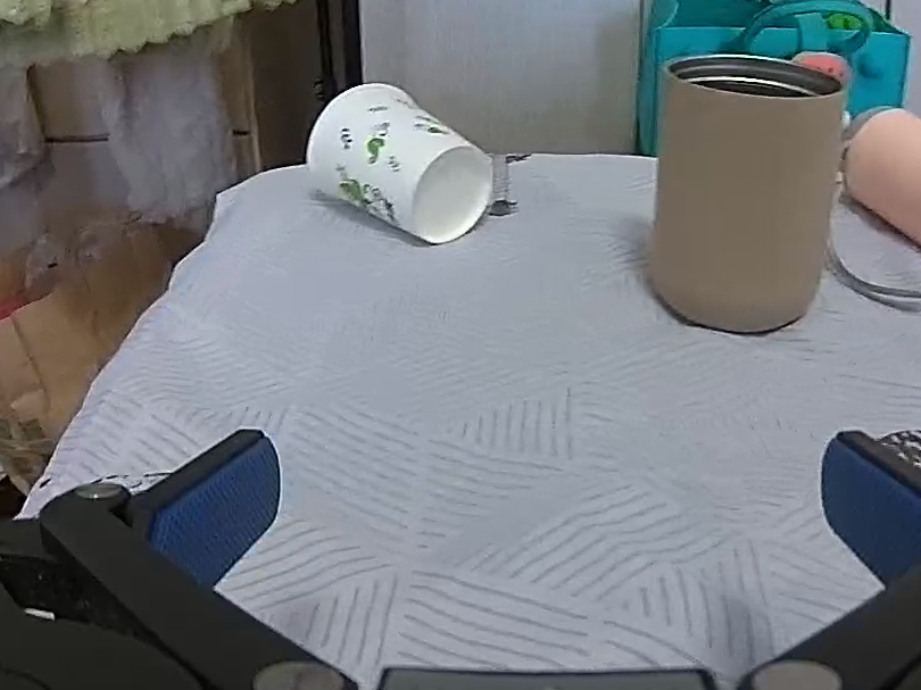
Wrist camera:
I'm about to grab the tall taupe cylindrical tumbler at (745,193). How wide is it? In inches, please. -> I'd estimate 2.9 inches.
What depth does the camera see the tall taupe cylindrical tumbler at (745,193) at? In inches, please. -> Estimated at 12.6 inches.
